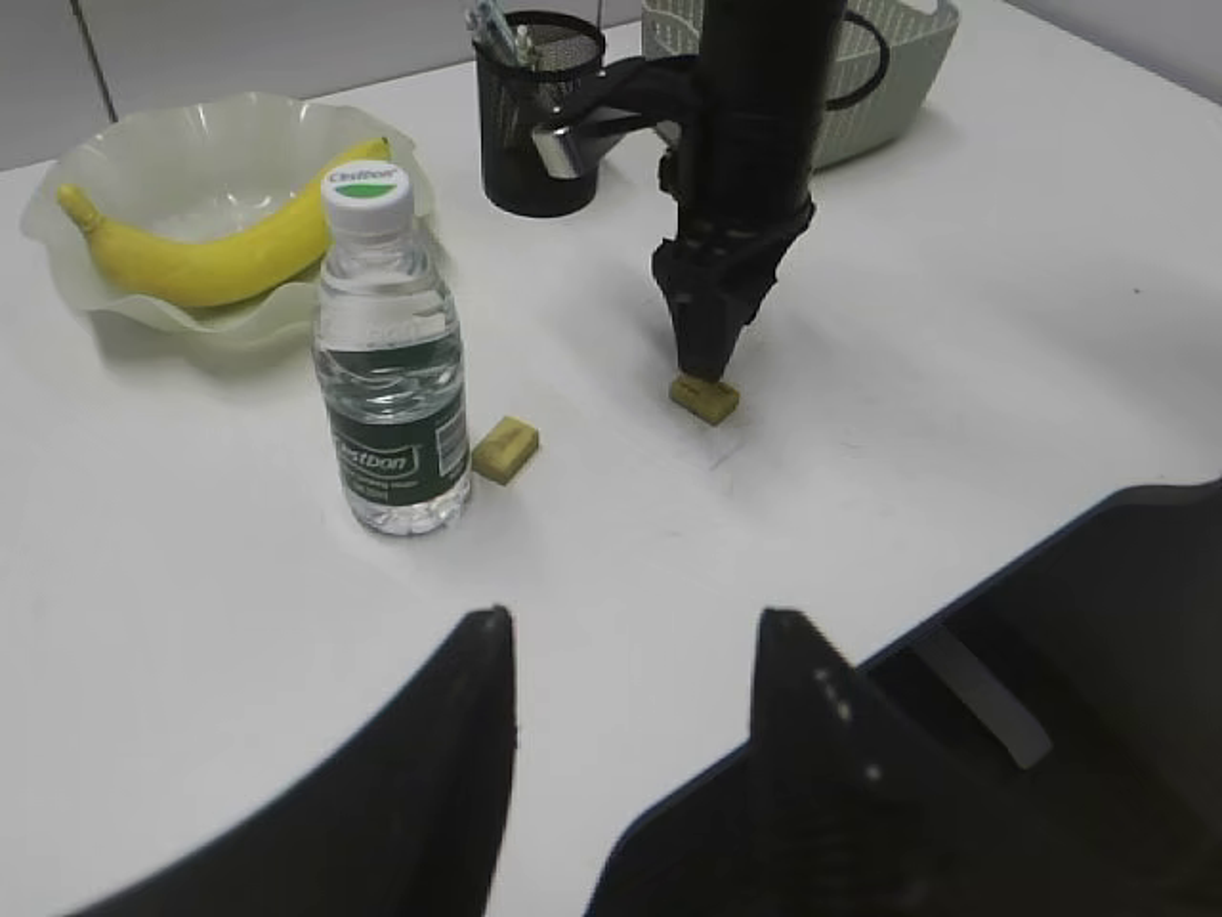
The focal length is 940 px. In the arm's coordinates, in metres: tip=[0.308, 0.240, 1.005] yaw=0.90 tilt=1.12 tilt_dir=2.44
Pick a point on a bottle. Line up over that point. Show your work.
Bottle: at (390, 363)
Going straight down, the gripper lands: below the image
Error right in the image ≈ -0.080 m
Error up in the image ≈ 0.204 m
Image right, in the arm's axes = (cos(yaw), sin(yaw)) = (cos(0.90), sin(0.90)) = (0.622, 0.783)
Image up, in the arm's axes = (-sin(yaw), cos(yaw)) = (-0.783, 0.622)
Move = error right · image right + error up · image up = -0.080 · (0.622, 0.783) + 0.204 · (-0.783, 0.622) = (-0.209, 0.064) m
New position = tip + move = (0.308, 0.240) + (-0.209, 0.064) = (0.099, 0.304) m
Distance to move = √((-0.209)² + 0.064²) = 0.219 m
Lined up to begin with (within 0.02 m)? 0.219 ≥ 0.02, so no
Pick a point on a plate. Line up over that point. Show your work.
Plate: at (144, 314)
Going straight down, the gripper lands: below the image
Error right in the image ≈ -0.229 m
Error up in the image ≈ 0.308 m
Image right, in the arm's axes = (cos(yaw), sin(yaw)) = (cos(0.90), sin(0.90)) = (0.622, 0.783)
Image up, in the arm's axes = (-sin(yaw), cos(yaw)) = (-0.783, 0.622)
Move = error right · image right + error up · image up = -0.229 · (0.622, 0.783) + 0.308 · (-0.783, 0.622) = (-0.384, 0.012) m
New position = tip + move = (0.308, 0.240) + (-0.384, 0.012) = (-0.076, 0.252) m
Distance to move = √((-0.384)² + 0.012²) = 0.384 m
Lined up to begin with (within 0.02 m)? 0.384 ≥ 0.02, so no
